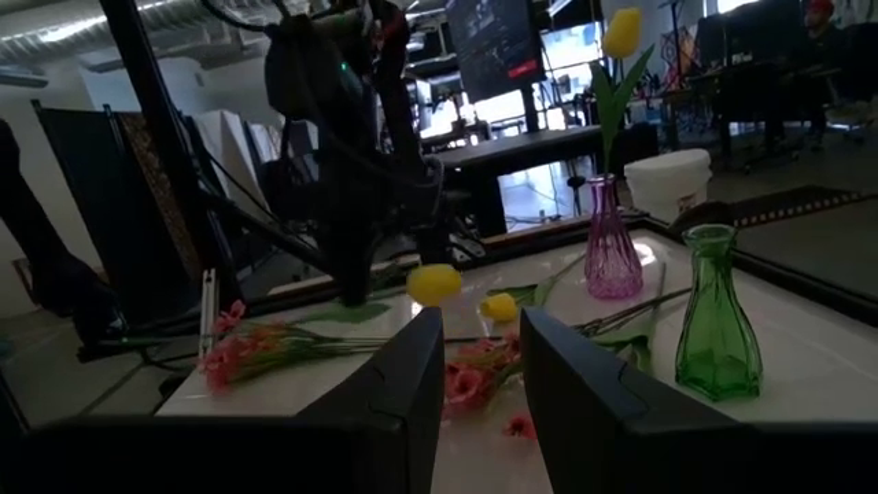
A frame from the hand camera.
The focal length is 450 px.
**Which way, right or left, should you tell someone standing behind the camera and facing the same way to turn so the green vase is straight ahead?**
right

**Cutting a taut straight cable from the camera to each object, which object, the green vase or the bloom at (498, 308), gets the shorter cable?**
the green vase

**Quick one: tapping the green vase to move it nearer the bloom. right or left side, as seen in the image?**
right

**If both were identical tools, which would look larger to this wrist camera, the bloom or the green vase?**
the green vase

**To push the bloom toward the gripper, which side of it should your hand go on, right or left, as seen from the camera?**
right

